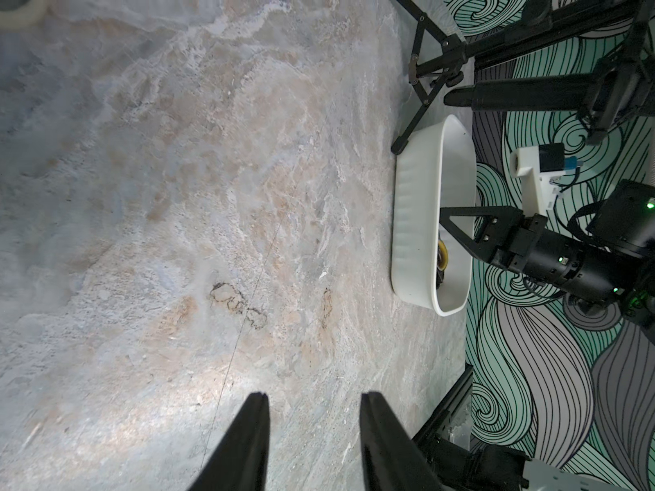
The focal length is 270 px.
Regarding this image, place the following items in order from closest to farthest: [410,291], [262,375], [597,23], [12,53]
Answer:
[12,53], [262,375], [410,291], [597,23]

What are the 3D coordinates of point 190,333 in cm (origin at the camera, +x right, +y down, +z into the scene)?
(-9.2, 5.5, 17.9)

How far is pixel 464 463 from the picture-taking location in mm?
467

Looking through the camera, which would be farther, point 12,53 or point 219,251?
point 219,251

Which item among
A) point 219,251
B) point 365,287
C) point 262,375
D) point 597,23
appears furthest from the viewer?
point 597,23

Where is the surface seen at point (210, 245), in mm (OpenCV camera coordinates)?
(-82, 0, 189)

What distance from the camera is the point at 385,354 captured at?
383mm

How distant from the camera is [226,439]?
2.75 inches

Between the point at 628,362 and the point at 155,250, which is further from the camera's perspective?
the point at 628,362

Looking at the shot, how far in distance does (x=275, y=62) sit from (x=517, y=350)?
781 millimetres

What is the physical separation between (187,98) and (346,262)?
205 mm

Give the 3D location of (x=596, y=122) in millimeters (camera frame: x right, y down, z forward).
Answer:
(267, -115, 289)

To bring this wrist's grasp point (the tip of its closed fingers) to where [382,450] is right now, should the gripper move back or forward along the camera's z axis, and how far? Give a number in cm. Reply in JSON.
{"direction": "back", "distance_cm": 2.4}

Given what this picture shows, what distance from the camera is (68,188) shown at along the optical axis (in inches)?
5.18

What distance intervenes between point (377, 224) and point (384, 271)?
0.201 feet

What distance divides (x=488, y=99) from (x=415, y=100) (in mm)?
109

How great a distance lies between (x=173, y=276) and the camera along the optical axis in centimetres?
17.0

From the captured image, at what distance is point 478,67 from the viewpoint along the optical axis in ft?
2.317

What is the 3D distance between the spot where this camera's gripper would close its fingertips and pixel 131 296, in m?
0.126

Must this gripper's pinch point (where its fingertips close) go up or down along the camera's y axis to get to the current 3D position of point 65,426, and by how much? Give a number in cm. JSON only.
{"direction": "down", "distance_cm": 3.5}

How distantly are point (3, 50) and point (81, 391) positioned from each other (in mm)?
154

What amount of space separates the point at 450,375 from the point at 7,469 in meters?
0.657

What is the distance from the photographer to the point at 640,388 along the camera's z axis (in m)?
0.571

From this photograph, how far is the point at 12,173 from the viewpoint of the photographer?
0.384 feet

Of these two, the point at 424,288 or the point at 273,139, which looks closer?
the point at 273,139

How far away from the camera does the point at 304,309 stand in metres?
0.261

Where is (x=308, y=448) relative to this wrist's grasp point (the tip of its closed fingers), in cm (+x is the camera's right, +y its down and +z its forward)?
(-1.5, 13.7, 17.5)
